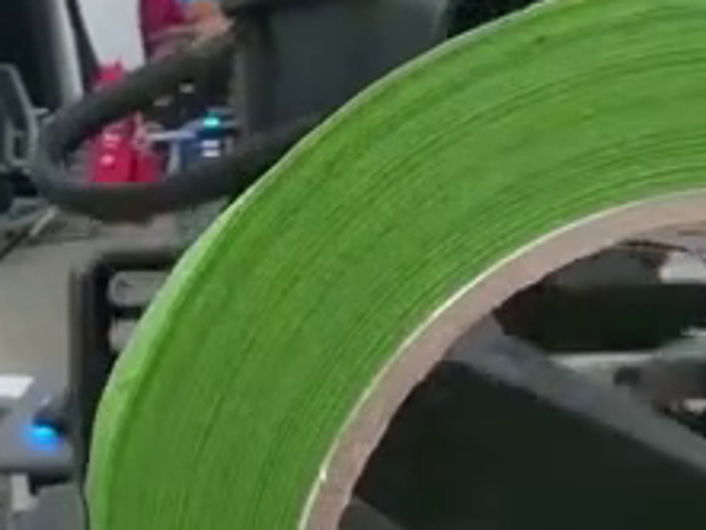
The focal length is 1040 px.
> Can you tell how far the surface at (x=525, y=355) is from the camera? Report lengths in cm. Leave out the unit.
15.8
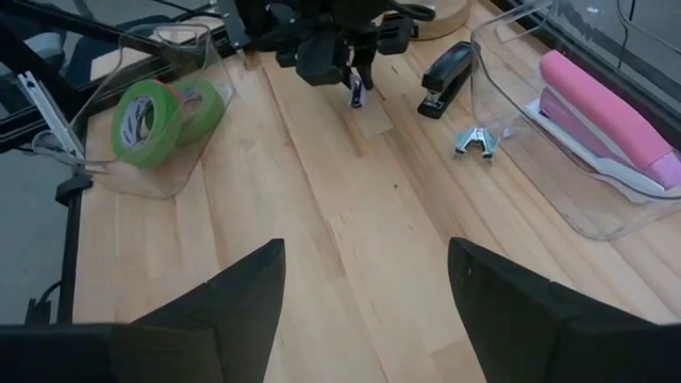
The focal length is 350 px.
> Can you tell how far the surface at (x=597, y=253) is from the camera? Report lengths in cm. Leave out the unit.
33.9
